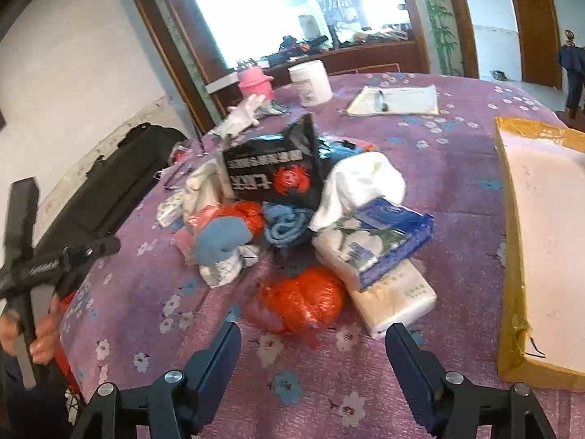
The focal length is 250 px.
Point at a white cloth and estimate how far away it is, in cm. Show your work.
Pixel: (366, 184)
Edge pixels: (342, 159), (358, 207)
Size in pixels = √((358 - 342)² + (207 - 159)²) = 51 px
Physical size ≈ 3.8 cm
Distance from the camera = focal length · physical size / size in pixels = 250 · 3.8 / 51 = 18.6 cm
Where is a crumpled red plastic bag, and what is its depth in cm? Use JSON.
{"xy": [304, 300], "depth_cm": 16.1}
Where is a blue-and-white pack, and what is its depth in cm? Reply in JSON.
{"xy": [382, 238], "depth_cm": 15.5}
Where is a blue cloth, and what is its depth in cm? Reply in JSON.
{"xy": [283, 225], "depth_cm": 19.5}
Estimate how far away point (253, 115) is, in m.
0.527
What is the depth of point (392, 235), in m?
0.155
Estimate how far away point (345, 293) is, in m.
0.173
